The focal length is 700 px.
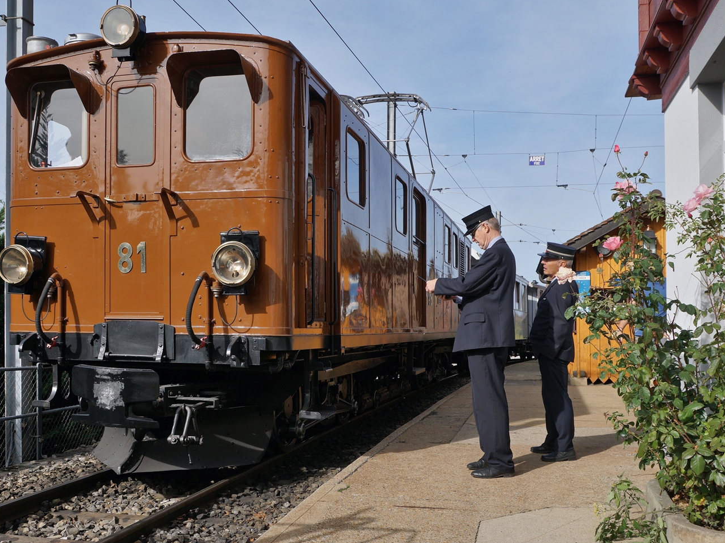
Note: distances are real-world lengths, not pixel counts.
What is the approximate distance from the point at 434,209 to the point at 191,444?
23.1 feet

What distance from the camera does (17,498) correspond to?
513 centimetres

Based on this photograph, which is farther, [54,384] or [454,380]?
[454,380]

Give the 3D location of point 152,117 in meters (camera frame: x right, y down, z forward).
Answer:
(-1.72, -1.27, 5.73)

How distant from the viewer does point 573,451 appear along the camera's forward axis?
627cm

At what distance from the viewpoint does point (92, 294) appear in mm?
5660

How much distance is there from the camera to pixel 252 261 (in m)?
5.18

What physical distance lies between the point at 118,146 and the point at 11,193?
114 centimetres

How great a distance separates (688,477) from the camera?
376 cm

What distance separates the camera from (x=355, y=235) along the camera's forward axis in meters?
7.05

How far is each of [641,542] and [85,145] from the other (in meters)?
5.01

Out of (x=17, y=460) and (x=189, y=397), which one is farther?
(x=17, y=460)

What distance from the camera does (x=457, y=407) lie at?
400 inches

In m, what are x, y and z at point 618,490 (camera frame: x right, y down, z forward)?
(1.44, 1.23, 3.96)

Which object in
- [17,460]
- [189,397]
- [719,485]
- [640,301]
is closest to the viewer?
[719,485]

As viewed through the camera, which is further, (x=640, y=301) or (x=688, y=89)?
(x=688, y=89)

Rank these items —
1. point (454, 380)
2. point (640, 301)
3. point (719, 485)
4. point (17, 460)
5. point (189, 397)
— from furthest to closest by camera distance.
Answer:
point (454, 380)
point (17, 460)
point (189, 397)
point (640, 301)
point (719, 485)

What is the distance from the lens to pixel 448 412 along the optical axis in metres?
9.57

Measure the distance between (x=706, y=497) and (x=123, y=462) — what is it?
4.23 metres

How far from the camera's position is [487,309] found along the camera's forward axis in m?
5.75

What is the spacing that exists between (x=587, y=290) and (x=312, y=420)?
3.14m

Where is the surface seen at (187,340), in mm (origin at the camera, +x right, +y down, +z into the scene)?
(-1330, 527, 5325)

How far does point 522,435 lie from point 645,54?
4.28 metres
